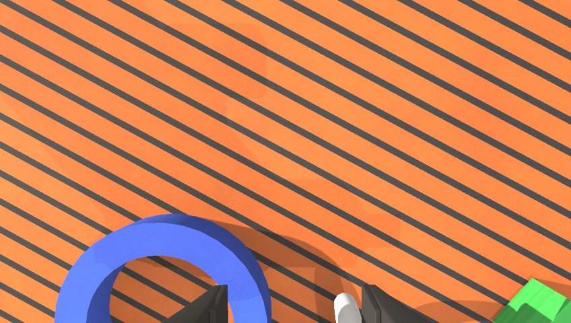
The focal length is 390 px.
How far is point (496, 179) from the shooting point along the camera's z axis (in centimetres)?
20.8

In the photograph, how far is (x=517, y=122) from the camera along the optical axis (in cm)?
20.6

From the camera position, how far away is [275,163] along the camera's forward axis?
0.213 m

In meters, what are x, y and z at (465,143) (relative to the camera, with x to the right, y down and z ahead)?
(0.096, -0.010, 0.208)

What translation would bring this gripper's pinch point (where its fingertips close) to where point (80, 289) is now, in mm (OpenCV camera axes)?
(-107, 11, 52)

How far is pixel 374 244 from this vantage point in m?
0.213

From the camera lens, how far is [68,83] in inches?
8.49

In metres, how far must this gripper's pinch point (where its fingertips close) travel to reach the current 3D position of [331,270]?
0.074

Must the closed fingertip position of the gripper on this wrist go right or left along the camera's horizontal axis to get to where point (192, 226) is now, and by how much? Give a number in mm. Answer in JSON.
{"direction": "left", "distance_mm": 50}

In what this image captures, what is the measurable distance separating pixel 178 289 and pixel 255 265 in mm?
48

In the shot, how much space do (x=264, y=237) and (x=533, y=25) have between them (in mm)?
182

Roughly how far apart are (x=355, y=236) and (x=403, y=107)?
75 millimetres

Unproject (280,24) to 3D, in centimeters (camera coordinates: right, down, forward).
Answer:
(-0.3, -7.4, 20.9)

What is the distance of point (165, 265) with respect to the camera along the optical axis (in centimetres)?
21.8

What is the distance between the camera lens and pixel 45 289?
22.2 centimetres

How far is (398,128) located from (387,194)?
36 millimetres

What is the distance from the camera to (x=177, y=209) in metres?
0.217

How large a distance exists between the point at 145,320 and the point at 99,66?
14.4 cm

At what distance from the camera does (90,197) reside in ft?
0.716

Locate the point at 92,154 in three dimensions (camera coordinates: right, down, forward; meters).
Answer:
(-0.108, -0.004, 0.217)

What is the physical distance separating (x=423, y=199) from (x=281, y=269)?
0.086 meters
